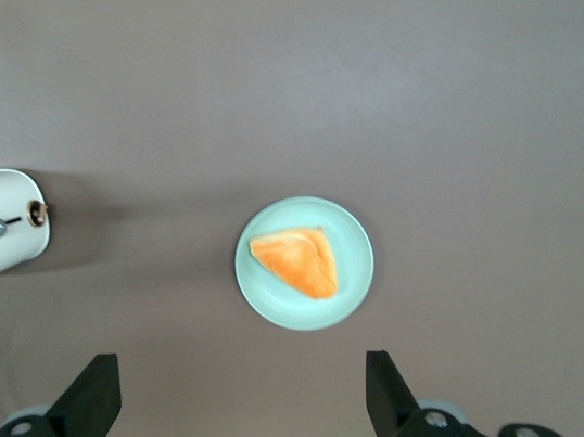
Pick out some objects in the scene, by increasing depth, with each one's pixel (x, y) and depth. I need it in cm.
toast slice: [304, 258], 59.2 cm
light green plate: [280, 305], 62.8 cm

